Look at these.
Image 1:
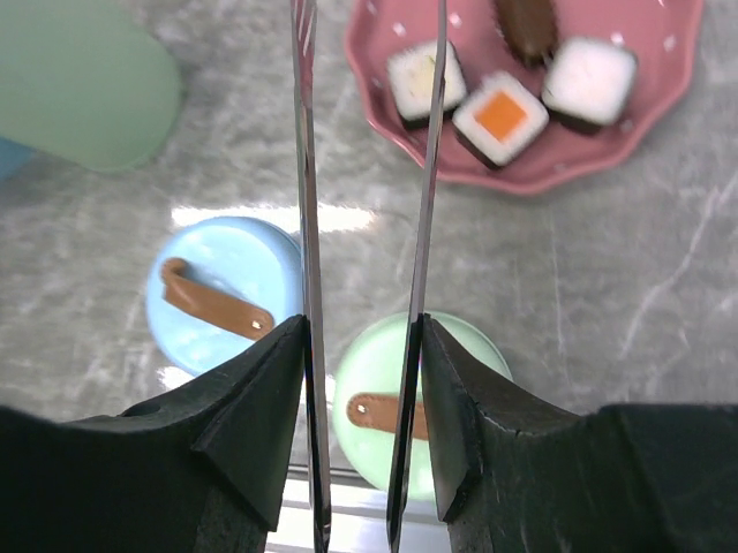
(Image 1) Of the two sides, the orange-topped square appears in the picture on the right.
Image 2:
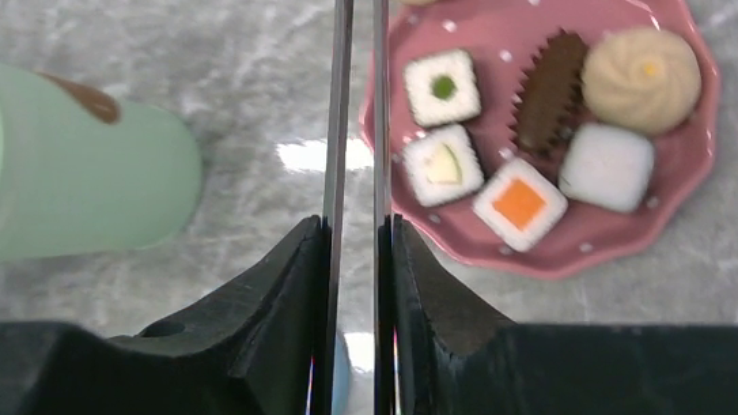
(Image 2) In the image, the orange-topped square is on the right.
